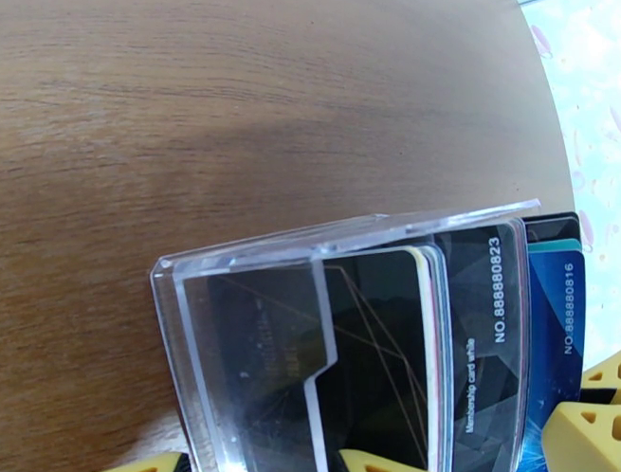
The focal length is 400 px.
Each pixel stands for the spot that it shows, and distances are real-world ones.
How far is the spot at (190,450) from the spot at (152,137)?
3.5 inches
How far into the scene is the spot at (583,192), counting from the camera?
20.6 inches
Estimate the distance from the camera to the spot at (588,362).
21.2 inches
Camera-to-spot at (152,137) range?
3.9 inches
